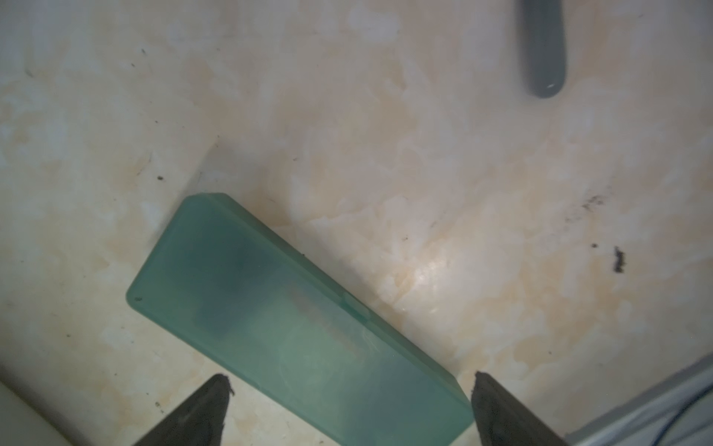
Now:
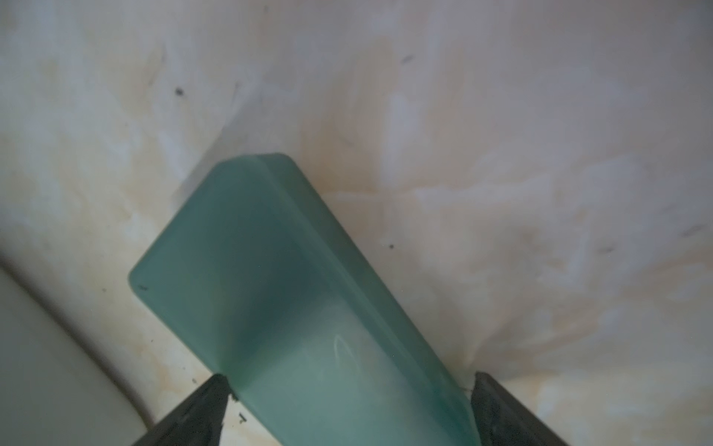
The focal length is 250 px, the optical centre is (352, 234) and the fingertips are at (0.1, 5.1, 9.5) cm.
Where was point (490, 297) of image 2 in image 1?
[375, 269]
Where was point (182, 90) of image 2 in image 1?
[162, 177]
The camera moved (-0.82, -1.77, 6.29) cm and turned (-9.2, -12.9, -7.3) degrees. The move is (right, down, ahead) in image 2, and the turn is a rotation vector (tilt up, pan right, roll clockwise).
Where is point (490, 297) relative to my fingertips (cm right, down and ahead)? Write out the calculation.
Match in image 1: (375, 269)
Lens distortion: small
With the camera's turn undone = (375, 269) rotated by (9.2, 12.9, 7.3) degrees = (431, 236)
Parallax in y = 236 - 297 = -61 px
Pixels from centre = 236 - 234 = 2 px
Depth = (focal length × move down - pixels from centre × move ahead) / parallax = (250 × (-1.77) - 2 × 6.29) / (-61) = (-442.5 - 12.58) / (-61) = -455.08 / (-61) = 7.5 cm
Right of the camera = (x - centre x) × depth / focal length = (490 - 352) × 7.5 / 250 = 4.1 cm
Down from the camera = (y - centre y) × depth / focal length = (297 - 234) × 7.5 / 250 = 1.9 cm
Offset = (right, down, depth) - fingertips = (4.1, 1.9, 7.5) - (0.1, 5.1, 9.5) = (4.0, -3.2, -2.0) cm
Between the fingers? no
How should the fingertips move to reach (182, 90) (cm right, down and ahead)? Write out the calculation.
Match in image 1: (162, 177)
Lens distortion: small
With the camera's turn undone = (162, 177) rotated by (9.2, 12.9, 7.3) degrees = (242, 124)
Parallax in x = 242 - 182 = 60 px
Pixels from centre = 242 - 352 = -110 px
Depth = (focal length × move right - pixels from centre × move ahead) / parallax = (250 × (-0.82) - (-110) × 6.29) / 60 = (-205 - (-691.9)) / 60 = 486.9 / 60 = 8.1 cm
Right of the camera ≈ -5.5 cm
Down from the camera ≈ -4.4 cm
Offset = (right, down, depth) - fingertips = (-5.5, -4.4, 8.1) - (0.1, 5.1, 9.5) = (-5.6, -9.5, -1.4) cm
Between the fingers? no
